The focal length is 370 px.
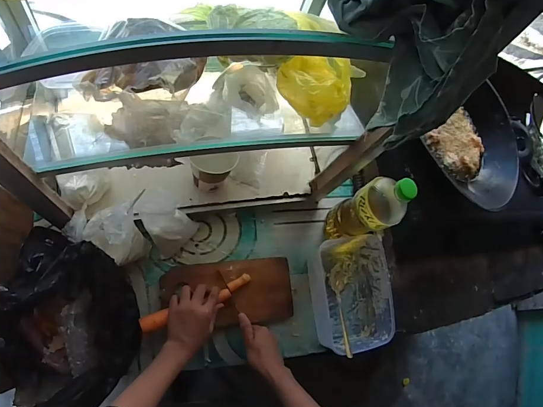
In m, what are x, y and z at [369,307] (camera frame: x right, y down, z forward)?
(0.202, 0.193, 0.681)

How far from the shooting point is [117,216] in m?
0.397

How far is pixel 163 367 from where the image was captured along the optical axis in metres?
0.452

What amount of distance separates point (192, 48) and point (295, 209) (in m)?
0.482

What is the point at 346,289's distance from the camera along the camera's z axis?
2.256 ft

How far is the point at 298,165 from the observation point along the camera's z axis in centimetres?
69.5

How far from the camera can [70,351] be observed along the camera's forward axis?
41.7cm

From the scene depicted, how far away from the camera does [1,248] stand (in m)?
0.425

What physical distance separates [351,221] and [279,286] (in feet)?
0.573

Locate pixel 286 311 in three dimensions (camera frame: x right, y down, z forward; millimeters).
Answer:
(33, 192, 641)

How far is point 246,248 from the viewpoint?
2.171 feet

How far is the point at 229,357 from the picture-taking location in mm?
607

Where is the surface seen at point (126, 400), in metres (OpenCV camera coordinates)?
(-0.166, 0.242, 0.370)

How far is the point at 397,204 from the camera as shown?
0.548 meters
